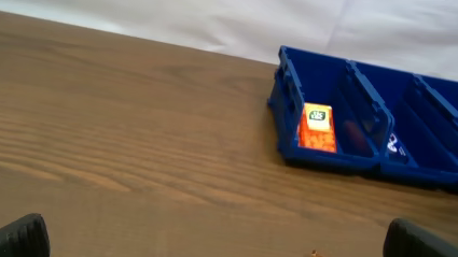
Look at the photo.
<question>With the gripper camera fixed, should the orange packet be shifted right or left to centre it horizontally?</question>
<answer>left</answer>
<question>Does the orange packet have a width smaller than 70 mm? Answer yes or no.</question>
<answer>yes</answer>
